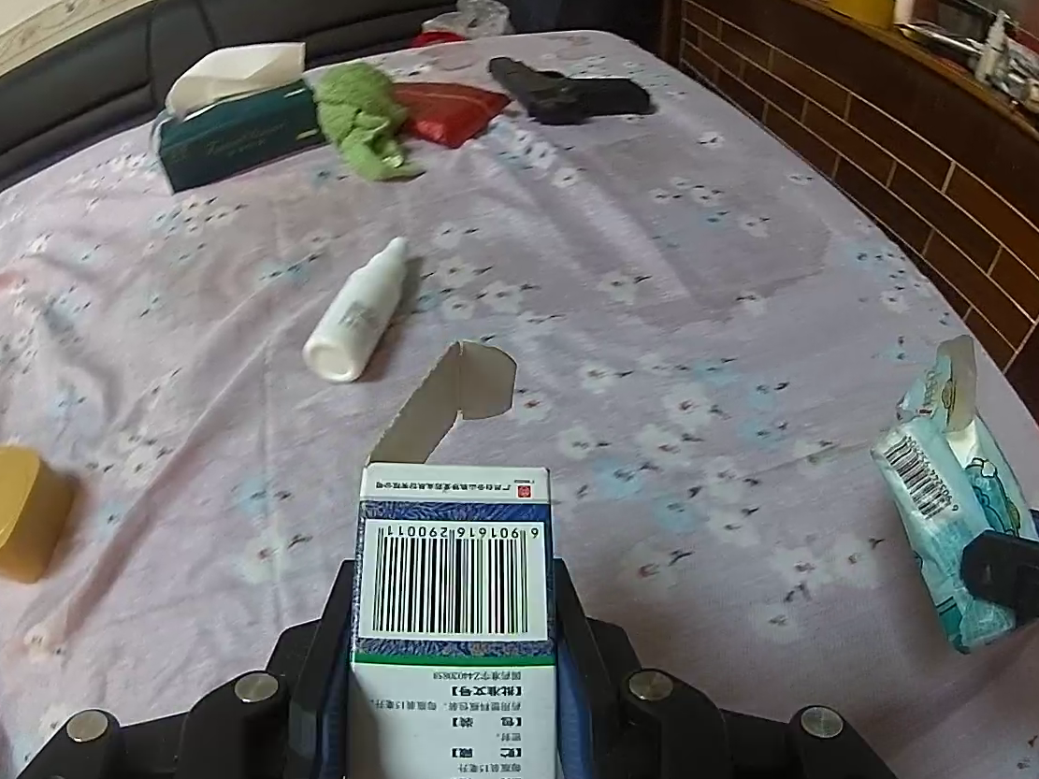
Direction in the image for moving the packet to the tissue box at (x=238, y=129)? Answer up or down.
up

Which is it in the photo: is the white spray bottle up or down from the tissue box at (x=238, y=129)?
down

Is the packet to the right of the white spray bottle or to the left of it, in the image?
right

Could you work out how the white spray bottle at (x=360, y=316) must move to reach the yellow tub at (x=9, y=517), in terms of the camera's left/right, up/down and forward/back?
left: 0.161 metres, down: 0.095 metres and back: 0.065 metres

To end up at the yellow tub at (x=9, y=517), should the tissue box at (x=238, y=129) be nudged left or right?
left

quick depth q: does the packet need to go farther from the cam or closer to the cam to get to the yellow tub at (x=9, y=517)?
farther

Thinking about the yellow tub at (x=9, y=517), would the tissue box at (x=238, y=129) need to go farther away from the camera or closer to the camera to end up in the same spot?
closer

